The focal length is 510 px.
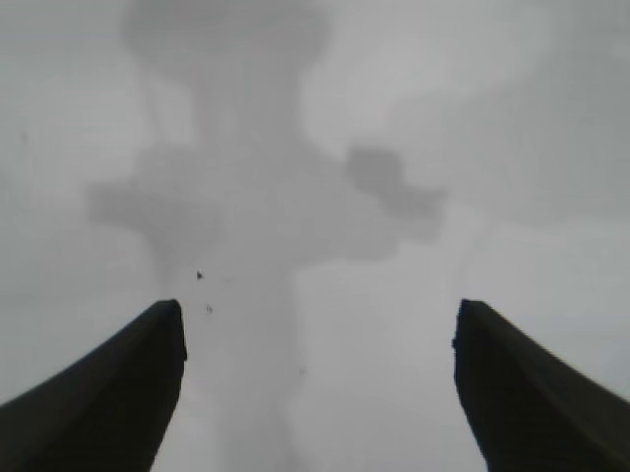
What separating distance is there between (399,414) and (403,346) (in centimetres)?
4.4

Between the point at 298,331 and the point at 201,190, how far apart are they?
0.093 m

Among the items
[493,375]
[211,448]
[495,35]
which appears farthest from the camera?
[211,448]

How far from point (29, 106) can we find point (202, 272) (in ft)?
0.382

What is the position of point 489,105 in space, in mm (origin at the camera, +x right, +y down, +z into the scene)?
(80, -56, 243)

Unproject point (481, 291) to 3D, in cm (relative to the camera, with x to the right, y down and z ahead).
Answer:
(8.5, 3.6, 27.0)

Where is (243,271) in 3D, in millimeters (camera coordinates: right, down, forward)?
(-41, 26, 270)

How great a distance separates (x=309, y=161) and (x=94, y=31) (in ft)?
0.381

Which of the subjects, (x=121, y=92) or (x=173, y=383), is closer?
(x=173, y=383)

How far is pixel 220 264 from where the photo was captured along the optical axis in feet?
0.884

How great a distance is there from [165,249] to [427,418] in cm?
17.6

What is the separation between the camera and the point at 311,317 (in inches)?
10.92

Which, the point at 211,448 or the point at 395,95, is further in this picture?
the point at 211,448

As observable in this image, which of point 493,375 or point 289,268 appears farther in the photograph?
point 289,268

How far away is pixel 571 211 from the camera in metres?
0.256

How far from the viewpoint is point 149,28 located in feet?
0.779

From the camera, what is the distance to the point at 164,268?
0.889 feet

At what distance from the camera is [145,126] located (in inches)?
9.84

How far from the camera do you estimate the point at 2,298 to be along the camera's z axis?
0.278 meters

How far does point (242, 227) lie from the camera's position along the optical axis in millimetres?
263

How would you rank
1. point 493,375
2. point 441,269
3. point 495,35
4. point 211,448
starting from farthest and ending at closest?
point 211,448
point 441,269
point 495,35
point 493,375

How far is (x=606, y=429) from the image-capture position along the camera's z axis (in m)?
0.071

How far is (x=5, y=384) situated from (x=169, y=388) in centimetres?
24.1
